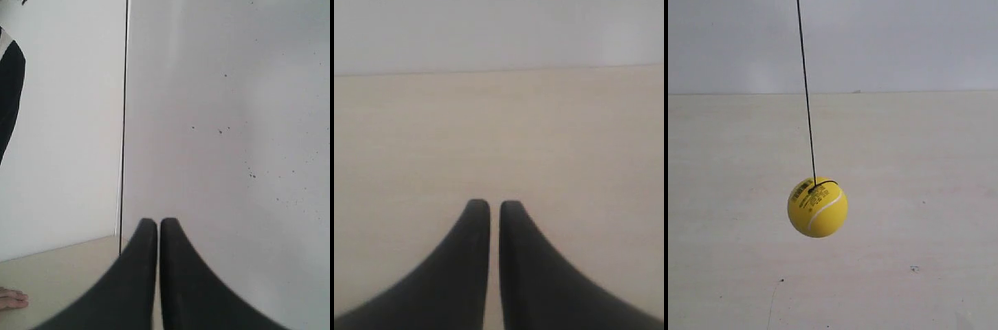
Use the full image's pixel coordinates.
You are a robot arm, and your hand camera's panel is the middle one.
the depth at the table seen at (x=568, y=145)?
A. 48.4 cm
B. 80.5 cm
C. 29.1 cm
Answer:
A.
Is the point at (x=463, y=185) nearer than 20 cm to the camera or not?
A. Yes
B. No
Answer:
B.
Determine the distance from the point at (x=363, y=38) to the table seen at (x=568, y=145).
A. 21.4 cm
B. 12.0 cm
C. 6.7 cm
D. 38.1 cm
Answer:
D.
